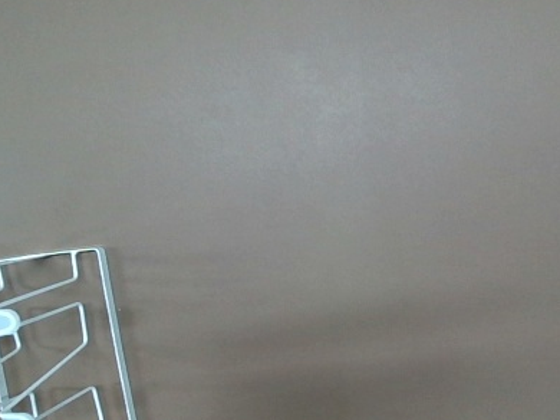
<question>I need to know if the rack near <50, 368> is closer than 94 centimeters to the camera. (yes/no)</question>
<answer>Yes.</answer>
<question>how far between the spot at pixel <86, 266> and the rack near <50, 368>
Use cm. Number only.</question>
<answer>11.5</answer>
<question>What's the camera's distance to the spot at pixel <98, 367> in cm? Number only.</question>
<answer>58.8</answer>
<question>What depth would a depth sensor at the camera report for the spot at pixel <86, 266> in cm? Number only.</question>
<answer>58.6</answer>
